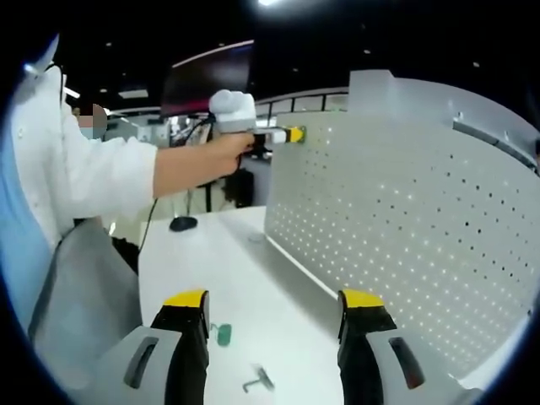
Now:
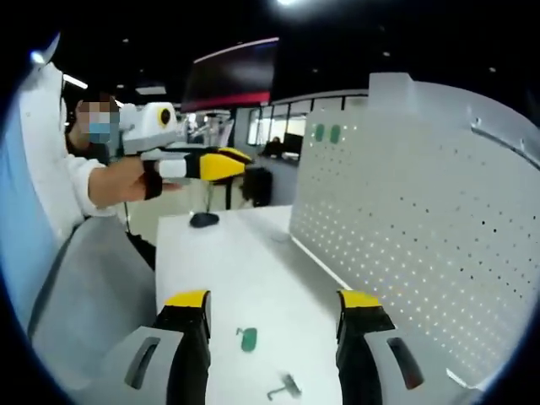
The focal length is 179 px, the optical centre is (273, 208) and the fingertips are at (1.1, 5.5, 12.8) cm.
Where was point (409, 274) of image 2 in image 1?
[388, 276]
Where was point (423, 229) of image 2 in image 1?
[402, 230]
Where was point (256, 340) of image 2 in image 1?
[231, 335]
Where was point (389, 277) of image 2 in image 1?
[368, 278]
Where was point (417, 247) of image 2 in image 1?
[396, 250]
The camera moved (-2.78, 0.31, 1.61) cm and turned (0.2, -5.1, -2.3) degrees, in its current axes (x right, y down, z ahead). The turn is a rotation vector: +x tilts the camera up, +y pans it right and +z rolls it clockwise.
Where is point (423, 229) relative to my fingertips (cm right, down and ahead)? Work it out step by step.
Same point in image 1: (402, 230)
Lens distortion: too large to triangulate
Estimated depth ≈ 20.4 cm
Right of the camera ≈ 23.5 cm
Down from the camera ≈ 3.2 cm
From the fingertips = (right, down, depth) - fingertips = (23.5, 3.2, 20.4) - (1.1, 5.5, 12.8) = (22.4, -2.3, 7.6) cm
Between the fingers? no
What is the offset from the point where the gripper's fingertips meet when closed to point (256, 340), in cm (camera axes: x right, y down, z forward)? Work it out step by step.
Same point in image 1: (231, 335)
Lens distortion: too large to triangulate
Estimated depth ≈ 22.1 cm
Right of the camera ≈ -2.6 cm
Down from the camera ≈ 20.3 cm
From the fingertips = (right, down, depth) - fingertips = (-2.6, 20.3, 22.1) - (1.1, 5.5, 12.8) = (-3.7, 14.8, 9.3) cm
Between the fingers? no
